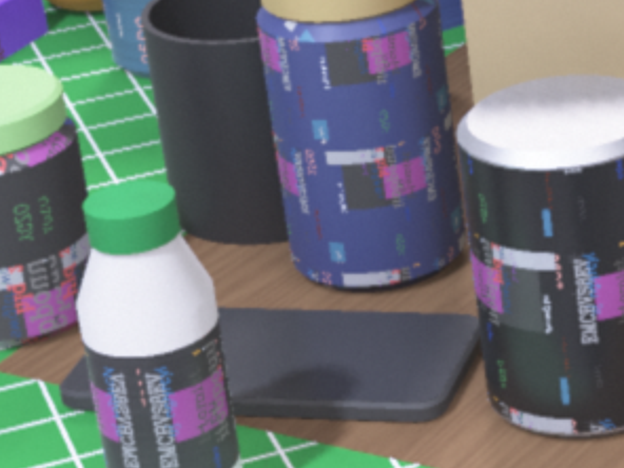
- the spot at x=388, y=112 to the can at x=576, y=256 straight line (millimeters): 148
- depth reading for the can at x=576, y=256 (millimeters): 950
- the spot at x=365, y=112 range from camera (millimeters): 1072
